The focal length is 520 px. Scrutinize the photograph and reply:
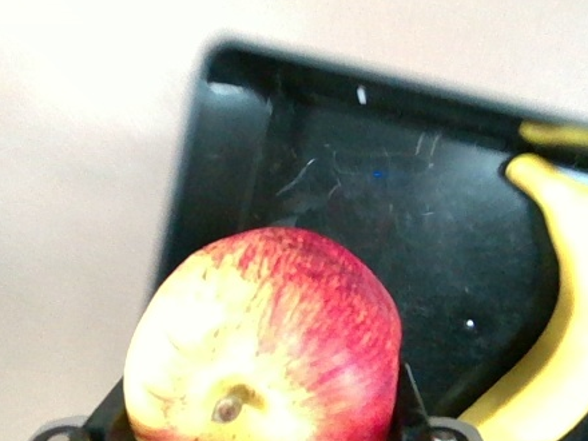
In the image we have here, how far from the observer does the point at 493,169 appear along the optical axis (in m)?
0.290

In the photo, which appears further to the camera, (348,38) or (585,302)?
(348,38)

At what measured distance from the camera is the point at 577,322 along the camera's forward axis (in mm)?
259

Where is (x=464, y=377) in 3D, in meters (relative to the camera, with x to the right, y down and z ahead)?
(0.101, 0.093, 0.309)

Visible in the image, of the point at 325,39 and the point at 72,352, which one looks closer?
the point at 325,39

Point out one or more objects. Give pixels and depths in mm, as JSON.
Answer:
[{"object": "apple", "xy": [263, 368], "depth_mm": 121}, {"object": "box", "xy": [310, 166], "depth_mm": 310}]

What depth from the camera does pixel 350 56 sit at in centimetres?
30.0

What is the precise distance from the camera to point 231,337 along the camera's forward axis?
121mm

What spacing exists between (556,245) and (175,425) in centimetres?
22.5

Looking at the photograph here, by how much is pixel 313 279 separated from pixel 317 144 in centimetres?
18.9

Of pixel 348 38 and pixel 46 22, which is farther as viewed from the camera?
pixel 46 22

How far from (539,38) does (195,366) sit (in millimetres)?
260

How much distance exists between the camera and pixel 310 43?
0.304m

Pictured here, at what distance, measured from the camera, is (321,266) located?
0.439 feet

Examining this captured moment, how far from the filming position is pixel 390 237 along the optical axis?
0.307 m

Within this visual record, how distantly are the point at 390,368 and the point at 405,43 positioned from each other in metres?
0.217

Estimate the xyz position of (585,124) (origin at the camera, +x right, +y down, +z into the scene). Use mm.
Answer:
(122, -40, 212)

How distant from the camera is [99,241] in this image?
348mm
